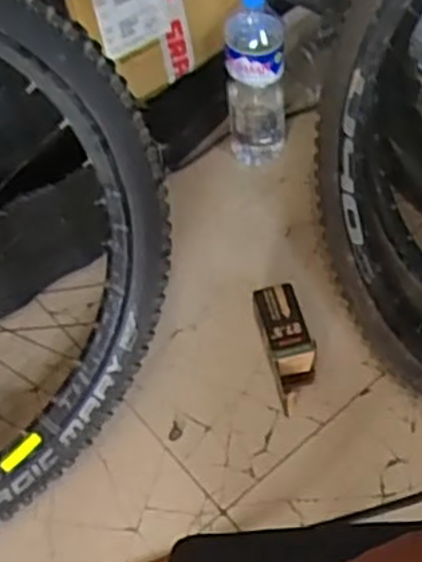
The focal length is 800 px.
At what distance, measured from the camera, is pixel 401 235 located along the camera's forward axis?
1139 mm

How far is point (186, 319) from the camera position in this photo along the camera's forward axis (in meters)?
1.187

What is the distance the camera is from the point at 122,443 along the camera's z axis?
3.549 ft

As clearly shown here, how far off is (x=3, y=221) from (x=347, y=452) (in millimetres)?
539

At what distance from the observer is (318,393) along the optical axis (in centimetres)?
109.6

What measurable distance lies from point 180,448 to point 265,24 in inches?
24.27

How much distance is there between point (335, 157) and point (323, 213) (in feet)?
0.303

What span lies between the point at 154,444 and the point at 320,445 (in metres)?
0.221

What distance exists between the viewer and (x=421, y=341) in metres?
1.061

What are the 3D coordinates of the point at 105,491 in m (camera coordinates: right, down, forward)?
(-0.134, 0.271, 1.044)

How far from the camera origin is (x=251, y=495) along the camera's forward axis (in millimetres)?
1033

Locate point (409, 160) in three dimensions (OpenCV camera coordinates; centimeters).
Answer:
(30.0, -18.1, 119.3)

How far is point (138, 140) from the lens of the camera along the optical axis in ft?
3.033

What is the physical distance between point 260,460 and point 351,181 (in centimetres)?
40.8

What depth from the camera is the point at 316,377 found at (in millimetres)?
1108

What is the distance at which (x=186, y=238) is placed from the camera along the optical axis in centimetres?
124.7

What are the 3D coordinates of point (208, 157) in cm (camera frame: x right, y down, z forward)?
(-0.2, -20.5, 135.1)

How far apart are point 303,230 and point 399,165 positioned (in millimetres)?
182
